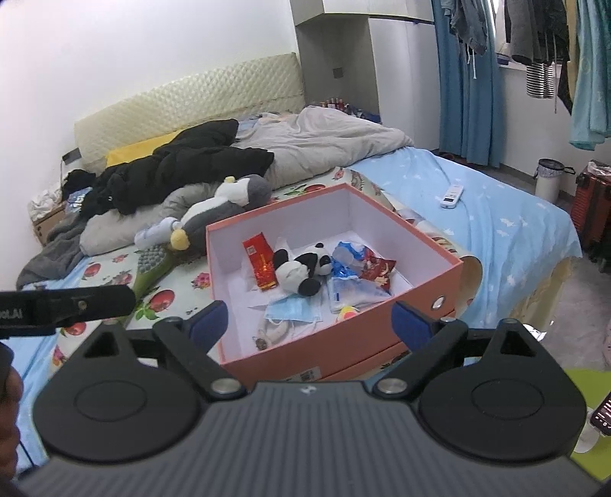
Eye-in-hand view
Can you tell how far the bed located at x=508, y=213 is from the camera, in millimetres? Roughly 585 mm.
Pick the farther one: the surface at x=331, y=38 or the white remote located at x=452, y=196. Probably the surface at x=331, y=38.
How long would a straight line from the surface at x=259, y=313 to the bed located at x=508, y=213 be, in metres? roughly 0.624 m
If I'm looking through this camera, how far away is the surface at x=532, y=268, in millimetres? Maybe 466 mm.
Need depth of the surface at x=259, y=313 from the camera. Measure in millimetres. That's 472 mm.
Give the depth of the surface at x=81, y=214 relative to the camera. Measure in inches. I'd estimate 37.3 in.
